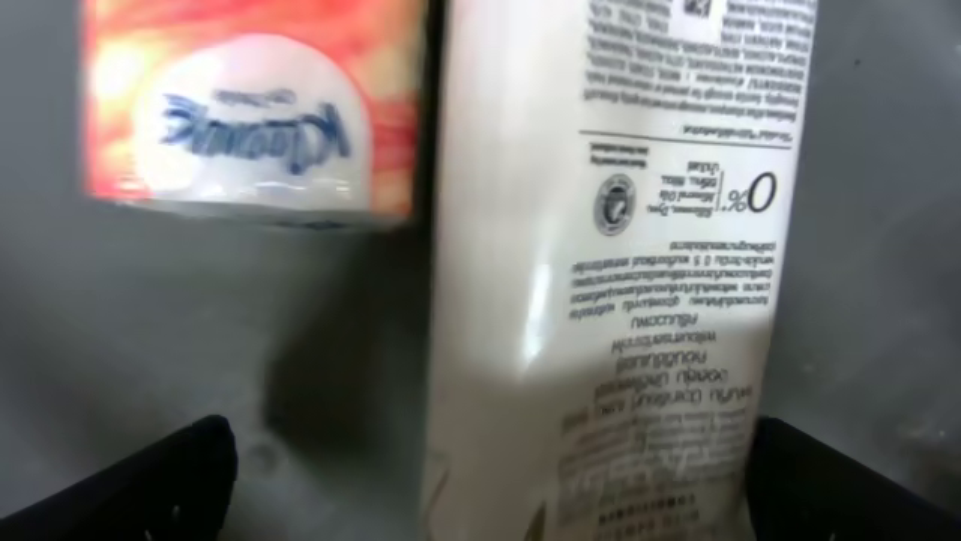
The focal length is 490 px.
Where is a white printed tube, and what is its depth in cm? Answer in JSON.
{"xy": [625, 99], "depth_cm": 6.7}
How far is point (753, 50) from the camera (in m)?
0.07
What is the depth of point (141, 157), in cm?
7.6
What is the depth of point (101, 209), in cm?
9.9
